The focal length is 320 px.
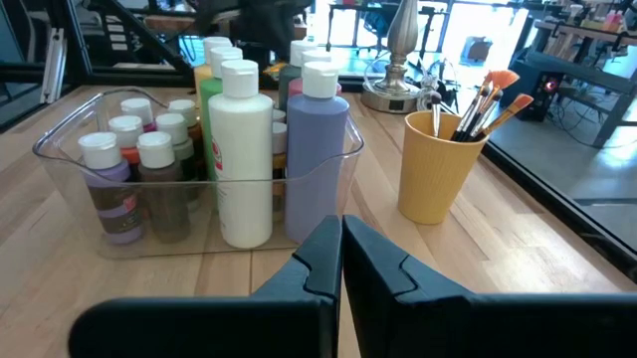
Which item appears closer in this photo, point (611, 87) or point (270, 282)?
point (270, 282)

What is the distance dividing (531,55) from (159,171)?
4.099 meters

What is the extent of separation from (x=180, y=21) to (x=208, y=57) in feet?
5.501

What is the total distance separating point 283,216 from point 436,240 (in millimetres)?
163

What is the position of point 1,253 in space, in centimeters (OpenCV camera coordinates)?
(-27.8, 6.9, 28.1)

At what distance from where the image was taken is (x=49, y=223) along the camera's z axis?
1.036 feet

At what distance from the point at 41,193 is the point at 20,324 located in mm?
180

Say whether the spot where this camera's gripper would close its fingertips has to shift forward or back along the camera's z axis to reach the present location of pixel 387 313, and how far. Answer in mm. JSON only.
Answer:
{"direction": "back", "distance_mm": 46}

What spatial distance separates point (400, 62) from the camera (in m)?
0.641

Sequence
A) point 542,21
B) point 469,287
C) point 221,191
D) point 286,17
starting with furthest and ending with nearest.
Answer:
point 542,21
point 286,17
point 469,287
point 221,191

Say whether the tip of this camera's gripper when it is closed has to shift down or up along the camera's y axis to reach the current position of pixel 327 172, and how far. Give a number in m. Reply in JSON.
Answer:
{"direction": "up", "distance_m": 0.021}

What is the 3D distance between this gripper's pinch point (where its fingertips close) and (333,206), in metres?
0.179

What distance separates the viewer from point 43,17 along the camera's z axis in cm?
60.3

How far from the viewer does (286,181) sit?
0.261 m

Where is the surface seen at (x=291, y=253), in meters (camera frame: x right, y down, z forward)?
(-0.025, 0.074, 0.306)

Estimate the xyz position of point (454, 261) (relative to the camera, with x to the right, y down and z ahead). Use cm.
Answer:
(13.3, 8.3, 31.1)

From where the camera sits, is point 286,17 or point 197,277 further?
point 286,17

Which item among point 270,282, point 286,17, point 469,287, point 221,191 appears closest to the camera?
point 270,282

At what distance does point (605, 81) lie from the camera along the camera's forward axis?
106.11 inches

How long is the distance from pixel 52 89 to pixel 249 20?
44.8cm

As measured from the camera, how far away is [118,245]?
275 mm

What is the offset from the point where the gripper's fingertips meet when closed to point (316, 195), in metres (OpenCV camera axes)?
(-0.012, -0.002, 0.163)

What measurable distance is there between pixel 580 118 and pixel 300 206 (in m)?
3.817

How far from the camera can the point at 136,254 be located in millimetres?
283

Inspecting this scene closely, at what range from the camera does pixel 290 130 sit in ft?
0.848

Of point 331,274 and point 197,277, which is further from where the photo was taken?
point 197,277

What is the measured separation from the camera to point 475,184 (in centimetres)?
43.7
